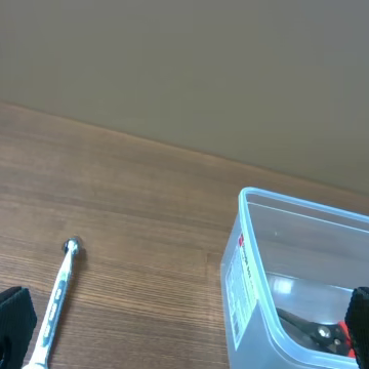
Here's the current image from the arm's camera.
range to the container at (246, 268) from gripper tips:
17 cm.
